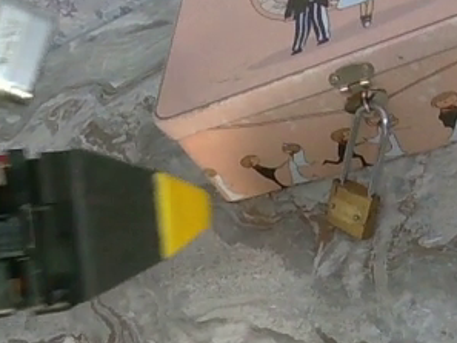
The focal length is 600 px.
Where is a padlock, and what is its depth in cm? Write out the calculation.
Pixel: (353, 200)
Edges: (348, 234), (373, 102)
Size in the image = √((373 - 348)² + (234 - 102)²) = 134 px
Physical size ≈ 7.2 cm
Depth = focal length · physical size / size in the image = 600 · 7.2 / 134 = 32.2 cm
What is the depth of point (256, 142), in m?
0.362
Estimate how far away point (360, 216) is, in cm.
33.0
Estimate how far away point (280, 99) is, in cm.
32.9
